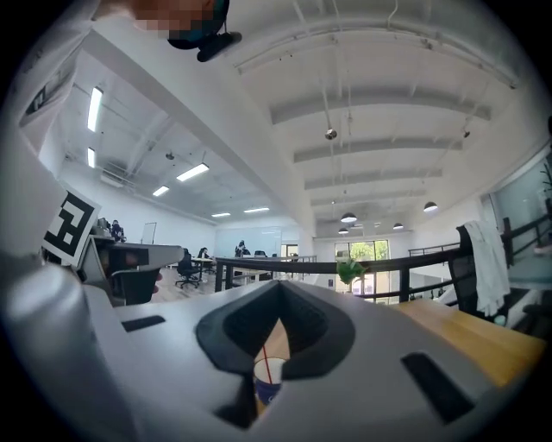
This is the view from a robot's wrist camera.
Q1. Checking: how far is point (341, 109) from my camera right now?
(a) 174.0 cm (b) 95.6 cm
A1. (a) 174.0 cm

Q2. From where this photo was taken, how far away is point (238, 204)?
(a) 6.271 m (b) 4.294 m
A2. (a) 6.271 m

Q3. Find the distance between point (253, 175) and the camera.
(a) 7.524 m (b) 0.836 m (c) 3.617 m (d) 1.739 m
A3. (d) 1.739 m

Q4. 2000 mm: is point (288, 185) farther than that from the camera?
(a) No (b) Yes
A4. (b) Yes

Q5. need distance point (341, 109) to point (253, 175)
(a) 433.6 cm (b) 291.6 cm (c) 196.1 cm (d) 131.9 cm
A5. (c) 196.1 cm

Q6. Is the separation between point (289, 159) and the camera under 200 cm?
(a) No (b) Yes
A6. (a) No

